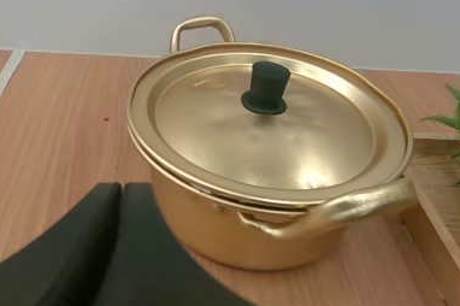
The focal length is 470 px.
(1) If the gold lid were knocked straight sideways toward the farther of the photo's left and right edges, which edge would it head for, left or right?
Solution: Left
(2) If I tell a helper to swap the gold lid with the black knob, in which direction would they carry the gold lid across the image, left or right?
Solution: Left
